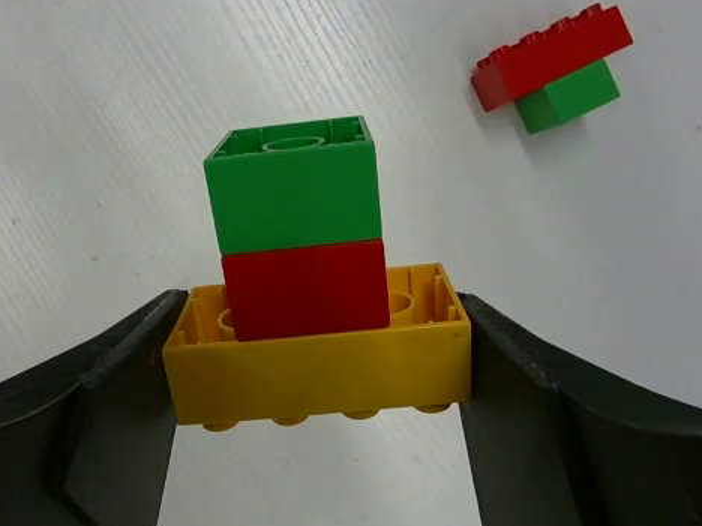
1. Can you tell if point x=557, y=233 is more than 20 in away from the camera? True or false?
false
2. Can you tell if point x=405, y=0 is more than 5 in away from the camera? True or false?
true
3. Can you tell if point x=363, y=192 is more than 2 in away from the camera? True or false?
true
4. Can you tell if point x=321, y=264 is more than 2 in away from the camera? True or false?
true
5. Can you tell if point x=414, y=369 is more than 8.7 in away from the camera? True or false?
false
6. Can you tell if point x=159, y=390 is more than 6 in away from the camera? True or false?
false
